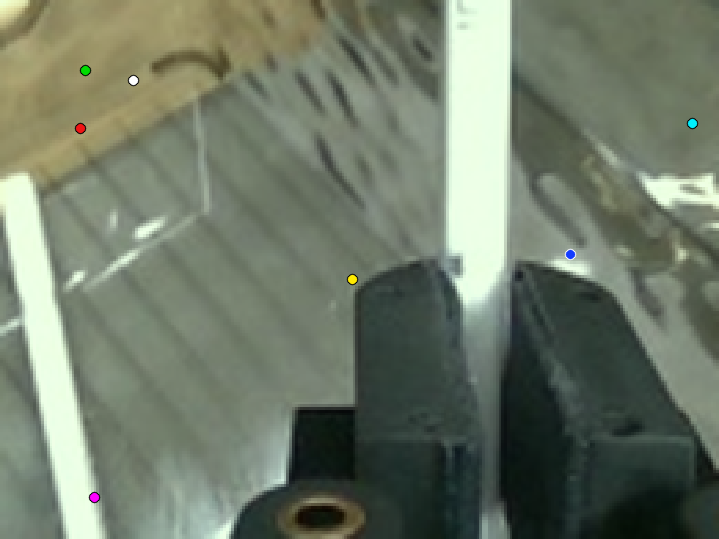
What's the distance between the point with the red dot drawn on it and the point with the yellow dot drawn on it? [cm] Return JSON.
{"value_cm": 7}
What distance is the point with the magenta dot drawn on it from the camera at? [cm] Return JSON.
{"value_cm": 20}
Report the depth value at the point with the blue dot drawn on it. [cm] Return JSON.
{"value_cm": 18}
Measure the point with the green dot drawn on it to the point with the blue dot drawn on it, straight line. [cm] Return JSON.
{"value_cm": 12}
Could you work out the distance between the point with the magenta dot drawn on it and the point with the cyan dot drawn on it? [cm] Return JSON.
{"value_cm": 13}
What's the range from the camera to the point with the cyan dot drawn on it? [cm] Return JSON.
{"value_cm": 19}
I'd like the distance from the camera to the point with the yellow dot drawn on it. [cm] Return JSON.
{"value_cm": 23}
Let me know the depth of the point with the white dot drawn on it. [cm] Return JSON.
{"value_cm": 25}
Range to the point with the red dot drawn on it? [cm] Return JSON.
{"value_cm": 25}
